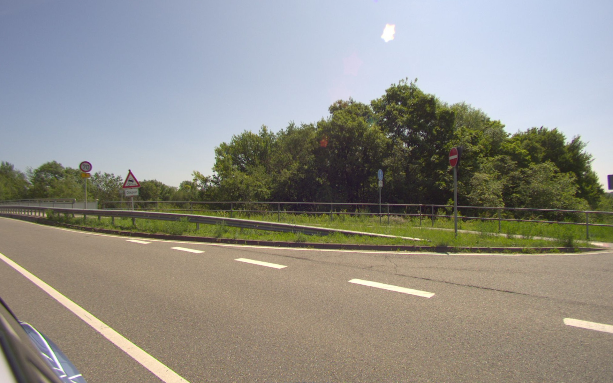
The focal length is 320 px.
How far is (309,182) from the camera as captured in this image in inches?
1027

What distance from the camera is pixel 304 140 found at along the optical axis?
31.1 meters

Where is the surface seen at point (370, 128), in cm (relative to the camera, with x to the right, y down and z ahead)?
(574, -506, 2670)

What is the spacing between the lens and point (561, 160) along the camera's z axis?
3419cm

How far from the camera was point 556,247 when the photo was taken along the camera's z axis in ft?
29.5

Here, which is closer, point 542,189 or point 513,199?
point 542,189

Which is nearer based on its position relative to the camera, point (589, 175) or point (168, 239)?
point (168, 239)

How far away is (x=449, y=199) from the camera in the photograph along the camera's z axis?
25.0 metres

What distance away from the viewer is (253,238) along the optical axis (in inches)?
394

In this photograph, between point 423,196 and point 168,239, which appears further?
point 423,196

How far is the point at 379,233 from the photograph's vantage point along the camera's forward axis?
10666 millimetres

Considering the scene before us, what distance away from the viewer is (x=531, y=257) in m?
7.47

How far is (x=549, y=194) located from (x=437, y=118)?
11.5 m

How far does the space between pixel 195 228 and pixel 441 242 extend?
29.9 feet

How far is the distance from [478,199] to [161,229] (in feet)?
68.2

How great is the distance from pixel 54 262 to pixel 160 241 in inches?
141

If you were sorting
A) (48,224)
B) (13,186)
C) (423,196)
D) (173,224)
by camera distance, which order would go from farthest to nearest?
(13,186) > (423,196) > (48,224) > (173,224)

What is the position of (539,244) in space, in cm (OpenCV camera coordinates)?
(672, 148, 902)

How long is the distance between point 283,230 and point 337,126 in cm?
1668

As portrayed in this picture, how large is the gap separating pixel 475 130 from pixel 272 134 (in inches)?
835

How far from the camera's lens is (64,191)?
5788cm

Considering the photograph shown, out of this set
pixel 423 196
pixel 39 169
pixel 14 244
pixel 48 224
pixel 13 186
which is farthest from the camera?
pixel 13 186

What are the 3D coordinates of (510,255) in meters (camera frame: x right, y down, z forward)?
(5.29, 1.62, 8.09)
